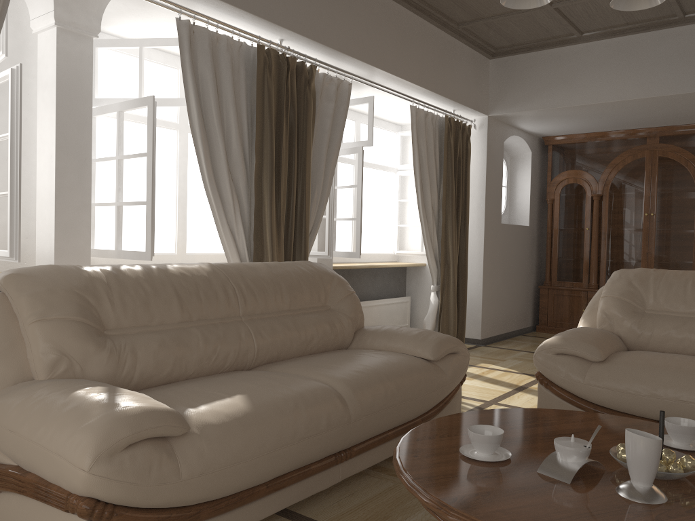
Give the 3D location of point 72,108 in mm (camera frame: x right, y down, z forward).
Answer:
(-1451, -805, 3181)

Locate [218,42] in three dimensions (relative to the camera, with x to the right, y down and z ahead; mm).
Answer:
(-752, -1270, 3503)

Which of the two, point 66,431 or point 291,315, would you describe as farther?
point 291,315

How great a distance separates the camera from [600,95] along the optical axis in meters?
5.34

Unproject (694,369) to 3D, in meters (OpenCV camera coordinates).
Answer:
(1.60, 0.50, 2.77)

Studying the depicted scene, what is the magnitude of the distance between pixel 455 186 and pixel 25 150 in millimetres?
3652

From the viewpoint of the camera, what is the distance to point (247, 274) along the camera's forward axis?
2.83 metres

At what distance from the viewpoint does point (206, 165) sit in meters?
3.44

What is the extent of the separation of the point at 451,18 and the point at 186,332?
3832mm

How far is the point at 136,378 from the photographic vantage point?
215 centimetres

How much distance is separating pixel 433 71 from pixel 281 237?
2271 millimetres

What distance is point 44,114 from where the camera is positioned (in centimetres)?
318

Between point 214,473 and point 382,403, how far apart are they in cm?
88

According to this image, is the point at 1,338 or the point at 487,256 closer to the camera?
the point at 1,338

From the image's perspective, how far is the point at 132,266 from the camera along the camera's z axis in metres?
2.45

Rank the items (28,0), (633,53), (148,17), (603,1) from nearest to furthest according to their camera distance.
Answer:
(28,0)
(148,17)
(603,1)
(633,53)

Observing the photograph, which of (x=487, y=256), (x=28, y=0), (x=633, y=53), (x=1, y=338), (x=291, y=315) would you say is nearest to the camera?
(x=1, y=338)

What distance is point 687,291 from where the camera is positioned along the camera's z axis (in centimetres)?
329

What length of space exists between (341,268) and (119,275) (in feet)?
10.1

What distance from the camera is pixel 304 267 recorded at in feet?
10.5

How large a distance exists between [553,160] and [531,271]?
4.32ft

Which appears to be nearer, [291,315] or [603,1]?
[291,315]

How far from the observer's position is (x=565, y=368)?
9.97ft
